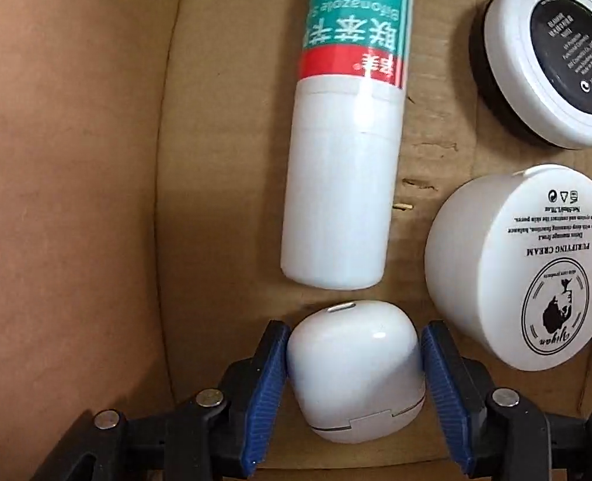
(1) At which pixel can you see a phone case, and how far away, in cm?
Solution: Not in view
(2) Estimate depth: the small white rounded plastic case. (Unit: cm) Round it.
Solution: 10 cm
